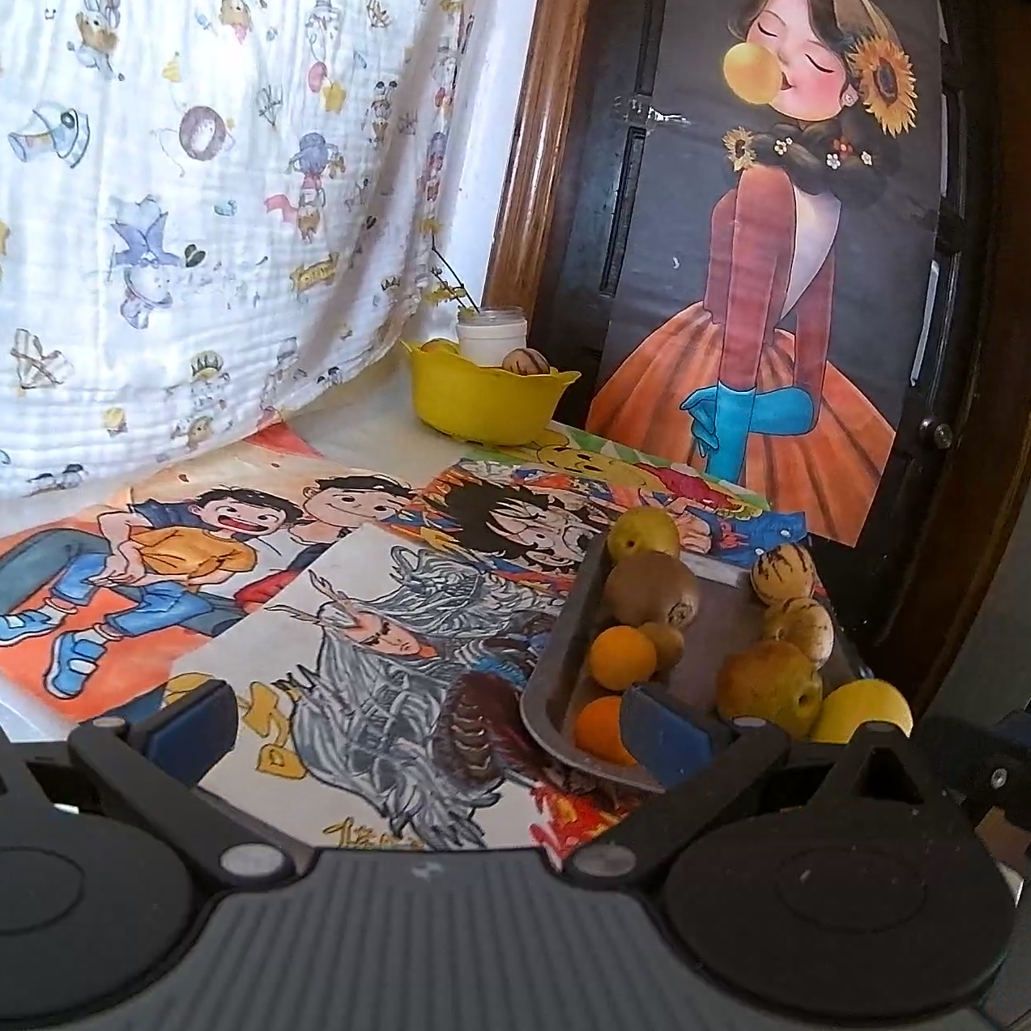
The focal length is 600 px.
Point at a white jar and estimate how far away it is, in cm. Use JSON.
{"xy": [493, 330], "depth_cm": 63.4}
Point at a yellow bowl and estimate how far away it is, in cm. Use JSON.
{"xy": [479, 403], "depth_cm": 63.8}
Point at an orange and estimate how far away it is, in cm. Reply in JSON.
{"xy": [596, 733], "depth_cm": 22.1}
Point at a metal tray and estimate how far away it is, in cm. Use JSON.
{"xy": [727, 623], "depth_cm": 37.4}
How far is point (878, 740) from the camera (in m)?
0.07
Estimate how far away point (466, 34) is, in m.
0.58
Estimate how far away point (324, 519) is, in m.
0.42
